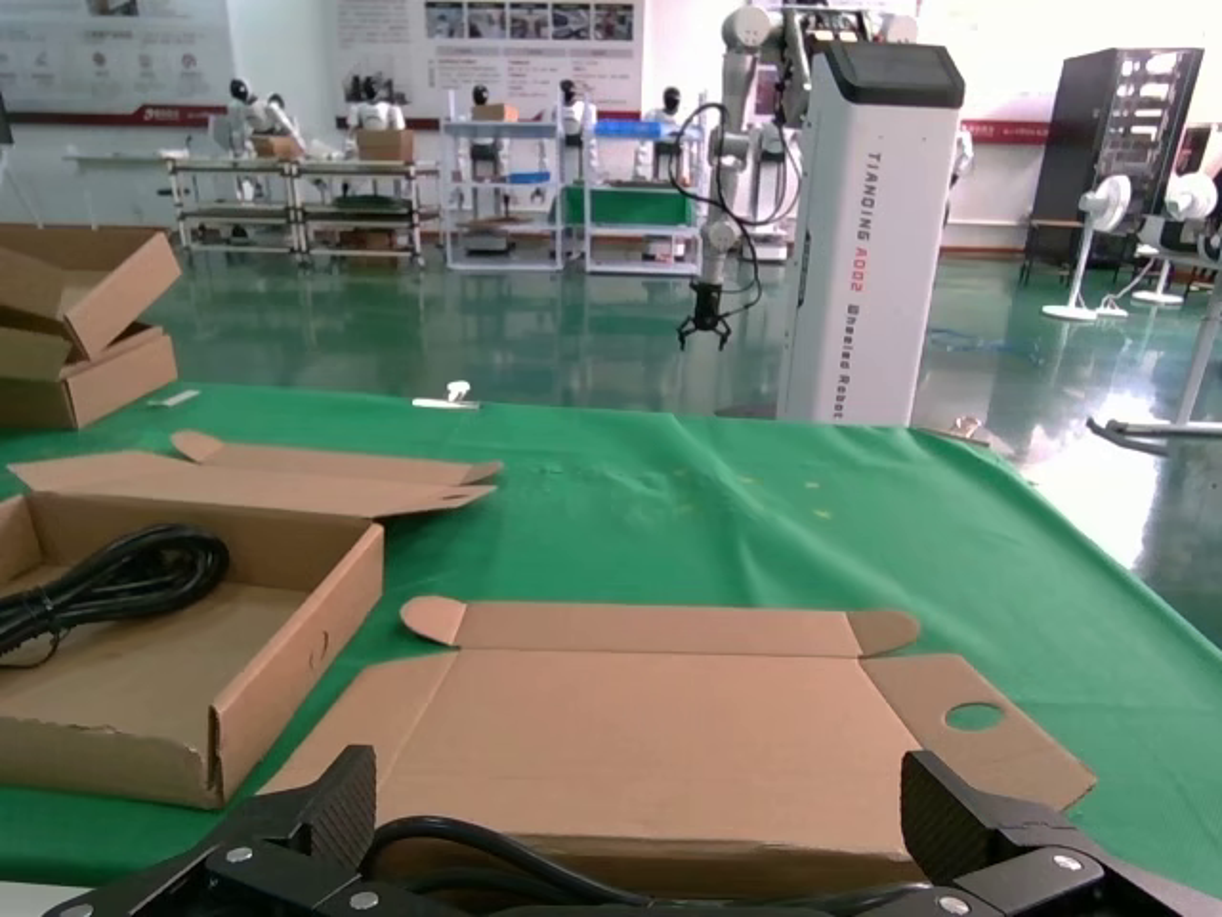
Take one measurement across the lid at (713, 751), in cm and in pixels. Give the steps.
Real size ≈ 34.6 cm
Edge pixels: (305, 739), (1078, 762)
Size in pixels = √((1078 - 305)² + (762 - 739)²) = 773 px
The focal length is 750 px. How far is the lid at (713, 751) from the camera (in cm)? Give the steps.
Distance = focal length · real size / size in pixels = 750 · 34.6 / 773 = 33.6 cm
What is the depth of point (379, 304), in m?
4.441
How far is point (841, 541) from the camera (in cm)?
54.5
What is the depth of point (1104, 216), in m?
4.070
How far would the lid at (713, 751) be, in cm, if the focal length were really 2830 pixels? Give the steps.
Distance = focal length · real size / size in pixels = 2830 · 34.6 / 773 = 126.7 cm
